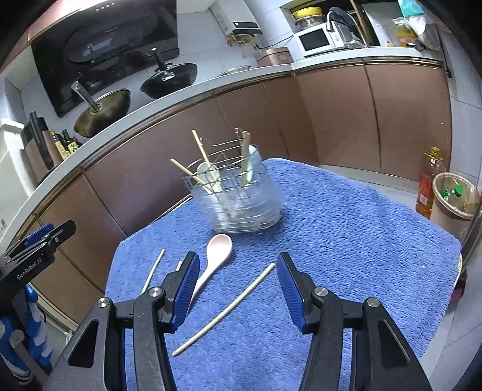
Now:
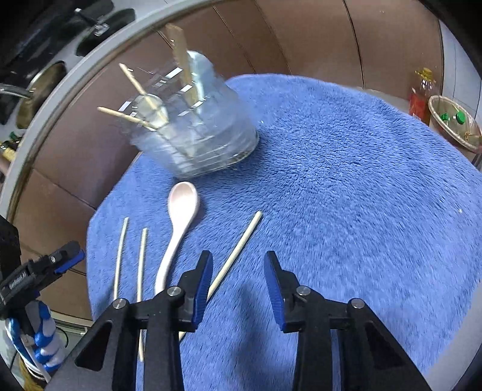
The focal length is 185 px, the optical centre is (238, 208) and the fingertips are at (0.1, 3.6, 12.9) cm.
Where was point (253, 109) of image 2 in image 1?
[281, 192]
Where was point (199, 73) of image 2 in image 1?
[252, 164]
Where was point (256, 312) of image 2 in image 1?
[259, 326]
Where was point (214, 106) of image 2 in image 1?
[257, 188]
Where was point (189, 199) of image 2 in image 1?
[225, 247]
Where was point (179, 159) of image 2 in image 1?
[223, 217]
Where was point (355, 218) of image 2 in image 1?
[336, 272]
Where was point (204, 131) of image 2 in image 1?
[247, 203]
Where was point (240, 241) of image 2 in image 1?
[256, 280]
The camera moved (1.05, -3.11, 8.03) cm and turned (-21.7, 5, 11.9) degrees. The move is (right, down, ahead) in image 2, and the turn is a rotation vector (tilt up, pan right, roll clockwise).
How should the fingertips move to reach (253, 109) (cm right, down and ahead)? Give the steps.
Match in image 1: (281, 192)
Lens distortion: too large to triangulate
Estimated depth ≈ 25.7 cm
Right of the camera ≈ 2.3 cm
Down from the camera ≈ -15.4 cm
Offset = (right, down, depth) − fingertips = (2.3, -15.4, 25.7) − (0.1, 3.6, 12.9) = (2.2, -19.0, 12.8) cm
Between the fingers? no
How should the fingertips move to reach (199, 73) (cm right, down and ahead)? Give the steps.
Match in image 1: (252, 164)
Lens distortion: too large to triangulate
Estimated depth ≈ 13.5 cm
Right of the camera ≈ -3.6 cm
Down from the camera ≈ -12.6 cm
Offset = (right, down, depth) − fingertips = (-3.6, -12.6, 13.5) − (0.1, 3.6, 12.9) = (-3.7, -16.2, 0.6) cm
Between the fingers? no
